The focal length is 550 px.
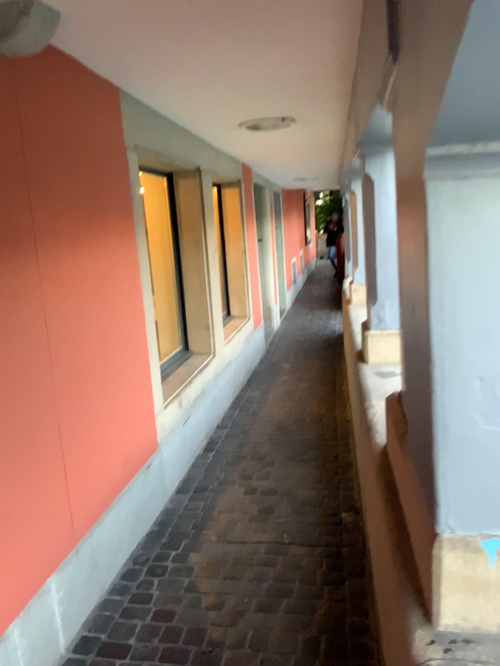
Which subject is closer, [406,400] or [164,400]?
[406,400]

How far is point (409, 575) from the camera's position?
49.1 inches

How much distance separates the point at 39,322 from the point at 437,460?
137 centimetres

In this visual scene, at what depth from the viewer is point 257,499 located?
3.00 meters

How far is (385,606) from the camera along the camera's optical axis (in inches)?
51.0

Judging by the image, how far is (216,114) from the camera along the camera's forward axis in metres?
3.15

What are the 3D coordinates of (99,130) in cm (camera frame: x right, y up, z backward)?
(-64, 84, -237)

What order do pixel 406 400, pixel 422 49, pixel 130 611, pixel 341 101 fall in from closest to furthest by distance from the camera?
pixel 422 49 → pixel 406 400 → pixel 130 611 → pixel 341 101

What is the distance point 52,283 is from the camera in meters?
1.95

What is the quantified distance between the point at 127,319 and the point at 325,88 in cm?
146

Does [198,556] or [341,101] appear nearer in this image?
[198,556]

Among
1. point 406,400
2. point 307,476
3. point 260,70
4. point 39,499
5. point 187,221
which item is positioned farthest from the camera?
point 187,221

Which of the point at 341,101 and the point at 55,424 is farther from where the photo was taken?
the point at 341,101

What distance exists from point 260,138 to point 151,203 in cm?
95

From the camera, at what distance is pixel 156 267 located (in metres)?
3.63

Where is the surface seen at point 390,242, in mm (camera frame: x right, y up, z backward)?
(686, 405, -2670)

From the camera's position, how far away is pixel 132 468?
8.78 feet

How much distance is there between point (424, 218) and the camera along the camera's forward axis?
94 centimetres

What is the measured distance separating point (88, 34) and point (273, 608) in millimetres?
2158

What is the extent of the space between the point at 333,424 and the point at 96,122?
8.70ft

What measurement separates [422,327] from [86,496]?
1.63 metres

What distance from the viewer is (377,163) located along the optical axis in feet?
8.94

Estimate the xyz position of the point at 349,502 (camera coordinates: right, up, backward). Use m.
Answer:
(0.53, -0.93, -2.90)
